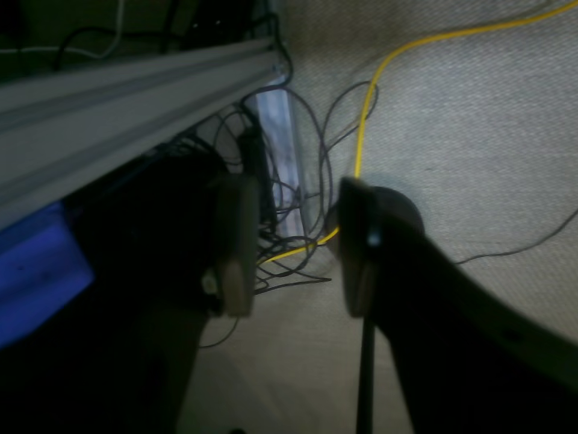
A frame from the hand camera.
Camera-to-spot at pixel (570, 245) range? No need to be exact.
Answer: 24 inches
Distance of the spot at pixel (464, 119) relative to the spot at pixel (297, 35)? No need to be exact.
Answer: 12 inches
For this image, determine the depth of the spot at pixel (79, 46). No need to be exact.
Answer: 25 inches
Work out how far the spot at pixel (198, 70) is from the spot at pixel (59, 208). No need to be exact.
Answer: 7 inches
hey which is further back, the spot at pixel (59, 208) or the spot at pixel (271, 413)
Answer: The spot at pixel (271, 413)
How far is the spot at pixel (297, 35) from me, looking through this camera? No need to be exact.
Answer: 21 inches
